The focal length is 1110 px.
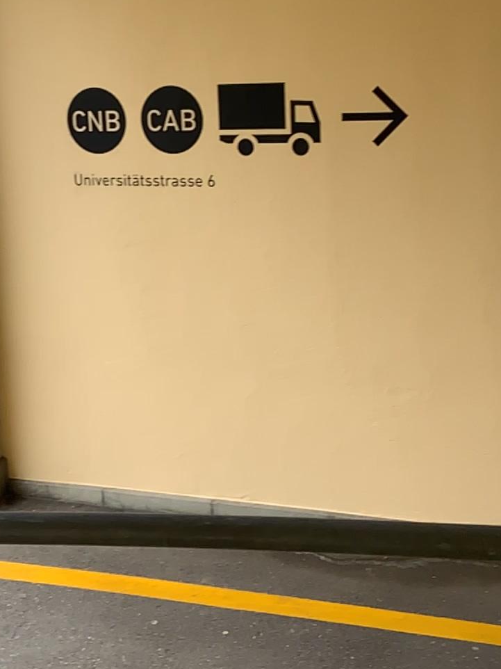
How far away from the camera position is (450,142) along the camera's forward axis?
4915 millimetres

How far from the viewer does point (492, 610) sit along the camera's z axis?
4.78 meters

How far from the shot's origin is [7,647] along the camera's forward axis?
15.2ft

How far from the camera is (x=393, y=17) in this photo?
4835mm

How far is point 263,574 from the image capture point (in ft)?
16.2
